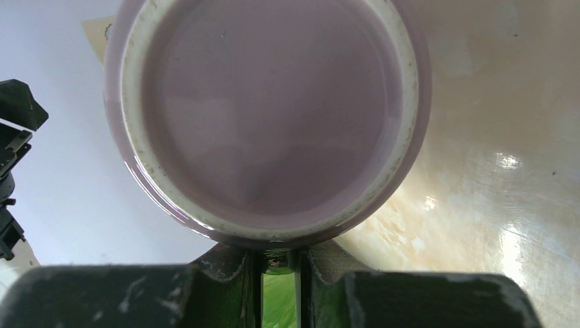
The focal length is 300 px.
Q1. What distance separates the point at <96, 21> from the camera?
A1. 392 millimetres.

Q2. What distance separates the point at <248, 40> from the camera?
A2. 69 millimetres.

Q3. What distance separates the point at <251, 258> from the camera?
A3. 79 millimetres.

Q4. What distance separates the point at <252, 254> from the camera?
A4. 82 millimetres.

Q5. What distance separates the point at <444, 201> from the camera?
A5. 135 millimetres.

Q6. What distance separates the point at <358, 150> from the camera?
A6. 76 millimetres.

